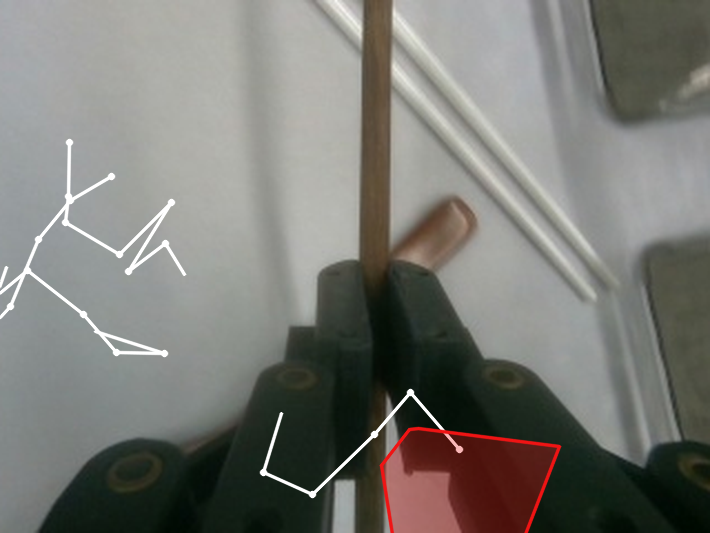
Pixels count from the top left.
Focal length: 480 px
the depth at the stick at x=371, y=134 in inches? 3.4 in
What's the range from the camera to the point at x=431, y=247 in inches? 6.5 in
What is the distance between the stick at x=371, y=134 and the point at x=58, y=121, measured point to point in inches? 4.5 in
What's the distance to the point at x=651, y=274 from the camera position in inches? 7.2 in
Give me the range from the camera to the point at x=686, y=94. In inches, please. 6.2 in
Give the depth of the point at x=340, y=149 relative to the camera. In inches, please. 6.5 in
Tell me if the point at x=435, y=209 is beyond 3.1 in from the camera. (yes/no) yes
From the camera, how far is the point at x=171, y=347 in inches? 5.9 in
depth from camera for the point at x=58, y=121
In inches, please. 5.7 in
